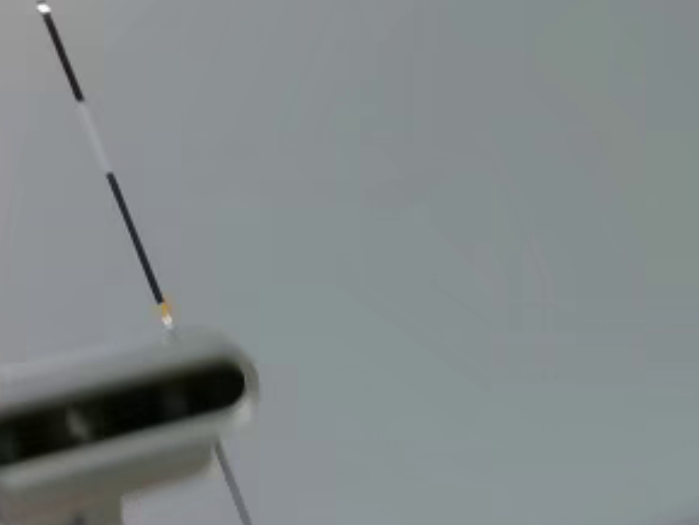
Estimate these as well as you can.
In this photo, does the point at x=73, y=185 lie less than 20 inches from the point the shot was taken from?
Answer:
No.
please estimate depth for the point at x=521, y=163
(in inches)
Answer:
The camera is 35.8 inches from the point at x=521, y=163.
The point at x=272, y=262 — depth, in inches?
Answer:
About 34.9 inches from the camera.
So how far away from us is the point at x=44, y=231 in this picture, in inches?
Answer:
Somewhere near 34.0 inches.
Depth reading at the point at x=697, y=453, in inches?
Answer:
Estimated at 36.8 inches.
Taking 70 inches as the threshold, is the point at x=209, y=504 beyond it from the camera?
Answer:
No.
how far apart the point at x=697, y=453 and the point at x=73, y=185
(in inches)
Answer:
Around 16.7 inches, point to point.
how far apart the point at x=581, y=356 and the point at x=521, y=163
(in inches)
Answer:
approx 5.1 inches
